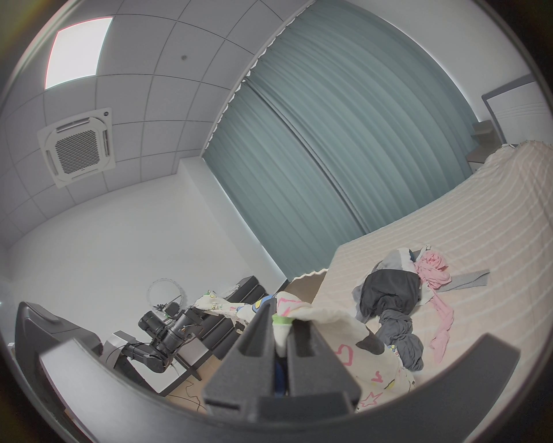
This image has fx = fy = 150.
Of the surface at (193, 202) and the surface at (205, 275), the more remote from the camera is the surface at (193, 202).
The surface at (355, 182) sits one hundred forty-one centimetres from the camera.
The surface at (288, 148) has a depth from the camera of one hundred sixty-six centimetres.
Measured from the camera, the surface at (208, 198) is two hundred thirty-three centimetres away.
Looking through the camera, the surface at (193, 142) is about two hundred seventeen centimetres away.
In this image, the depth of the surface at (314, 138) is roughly one hundred forty-six centimetres.
